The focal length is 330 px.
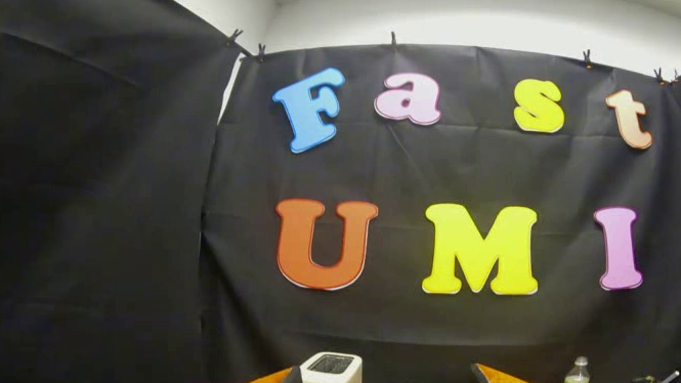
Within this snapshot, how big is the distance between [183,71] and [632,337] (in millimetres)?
1739

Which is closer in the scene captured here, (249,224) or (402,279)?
(402,279)

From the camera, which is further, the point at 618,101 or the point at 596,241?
the point at 618,101

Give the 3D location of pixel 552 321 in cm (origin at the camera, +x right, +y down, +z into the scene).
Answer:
(56.6, 39.0, 68.3)

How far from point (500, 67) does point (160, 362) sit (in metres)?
1.576

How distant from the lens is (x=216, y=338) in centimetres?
89.5

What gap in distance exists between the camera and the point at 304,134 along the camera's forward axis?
1.071 m

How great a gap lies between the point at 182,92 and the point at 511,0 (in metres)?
2.154

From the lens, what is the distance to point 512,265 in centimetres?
79.0

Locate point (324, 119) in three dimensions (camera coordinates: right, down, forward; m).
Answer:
(-0.060, -0.276, 1.080)

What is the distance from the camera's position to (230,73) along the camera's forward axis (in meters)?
1.186

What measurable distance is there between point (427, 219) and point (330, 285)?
1.149 feet

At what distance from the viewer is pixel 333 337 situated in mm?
821

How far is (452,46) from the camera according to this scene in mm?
1110

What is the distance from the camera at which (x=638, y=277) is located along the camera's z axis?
62.5cm

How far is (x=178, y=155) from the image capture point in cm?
95.9

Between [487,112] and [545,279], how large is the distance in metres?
0.633

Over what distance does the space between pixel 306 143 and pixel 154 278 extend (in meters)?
0.665

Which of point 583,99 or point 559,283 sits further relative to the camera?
point 583,99

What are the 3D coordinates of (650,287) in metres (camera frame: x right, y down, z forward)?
(0.903, 0.292, 0.596)

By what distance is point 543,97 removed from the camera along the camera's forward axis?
96.1 cm
